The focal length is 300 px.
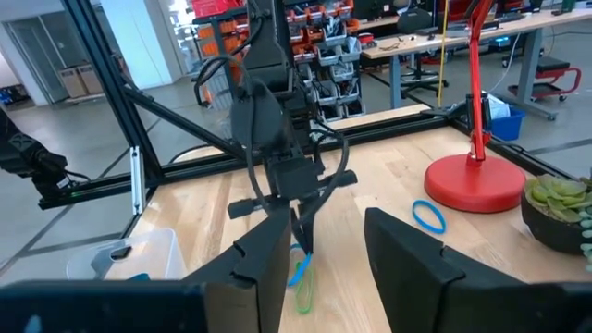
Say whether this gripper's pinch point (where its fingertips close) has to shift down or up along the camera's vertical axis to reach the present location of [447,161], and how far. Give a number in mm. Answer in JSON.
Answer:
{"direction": "up", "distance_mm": 30}

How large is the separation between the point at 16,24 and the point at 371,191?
6.474 meters

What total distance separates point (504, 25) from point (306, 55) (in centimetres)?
157.3

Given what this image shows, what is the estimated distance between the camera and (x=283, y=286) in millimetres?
88

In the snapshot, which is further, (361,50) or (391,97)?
(391,97)

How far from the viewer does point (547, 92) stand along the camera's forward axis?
2.690 meters

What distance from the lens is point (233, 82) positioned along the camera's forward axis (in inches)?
100.72

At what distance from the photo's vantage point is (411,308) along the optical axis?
7.2 cm

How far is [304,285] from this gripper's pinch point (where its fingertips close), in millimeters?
306

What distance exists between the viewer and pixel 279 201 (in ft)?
1.250

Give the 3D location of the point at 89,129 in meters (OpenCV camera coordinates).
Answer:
(-2.955, -0.537, 4.197)

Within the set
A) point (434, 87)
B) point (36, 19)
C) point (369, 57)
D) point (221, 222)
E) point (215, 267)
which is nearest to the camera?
point (215, 267)

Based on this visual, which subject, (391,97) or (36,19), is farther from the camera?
(36,19)

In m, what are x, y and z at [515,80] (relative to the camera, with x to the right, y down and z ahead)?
(2.295, -0.924, 3.109)

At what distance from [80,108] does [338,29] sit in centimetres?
512.2

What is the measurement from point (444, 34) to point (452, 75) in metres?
1.803

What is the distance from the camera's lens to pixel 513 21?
2346mm

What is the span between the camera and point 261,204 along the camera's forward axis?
15.43 inches

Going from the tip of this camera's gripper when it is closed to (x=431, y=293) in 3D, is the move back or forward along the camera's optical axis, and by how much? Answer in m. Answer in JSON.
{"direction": "back", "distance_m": 0.046}

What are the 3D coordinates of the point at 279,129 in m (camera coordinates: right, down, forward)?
(-0.020, -0.042, 0.334)

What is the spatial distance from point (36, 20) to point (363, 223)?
21.451 feet

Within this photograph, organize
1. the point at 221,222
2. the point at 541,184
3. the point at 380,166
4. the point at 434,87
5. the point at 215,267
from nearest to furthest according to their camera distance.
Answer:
the point at 215,267 < the point at 541,184 < the point at 221,222 < the point at 380,166 < the point at 434,87

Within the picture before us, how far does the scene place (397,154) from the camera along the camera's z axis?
0.647 meters

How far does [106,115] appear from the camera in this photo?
4727 millimetres

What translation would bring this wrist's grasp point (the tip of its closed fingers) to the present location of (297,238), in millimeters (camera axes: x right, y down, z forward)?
(-11, 78, 303)

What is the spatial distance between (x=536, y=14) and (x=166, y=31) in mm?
4951

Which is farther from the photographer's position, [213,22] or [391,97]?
[391,97]
